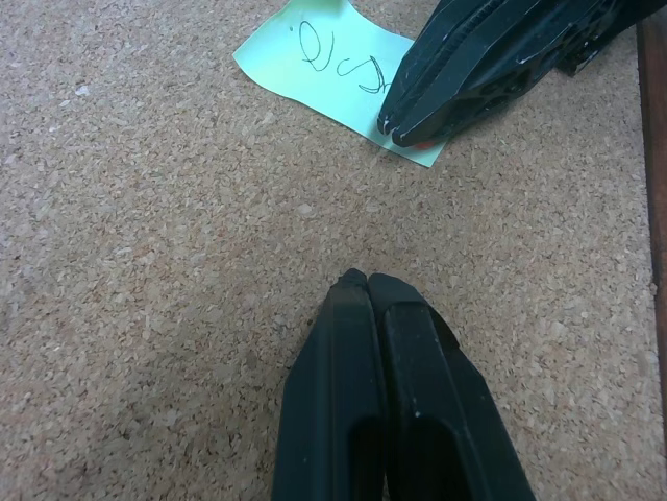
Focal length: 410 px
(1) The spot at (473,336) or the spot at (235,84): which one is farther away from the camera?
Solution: The spot at (235,84)
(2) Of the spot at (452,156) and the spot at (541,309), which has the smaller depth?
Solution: The spot at (541,309)
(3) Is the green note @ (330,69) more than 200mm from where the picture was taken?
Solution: No
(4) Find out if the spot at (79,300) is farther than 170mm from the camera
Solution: No
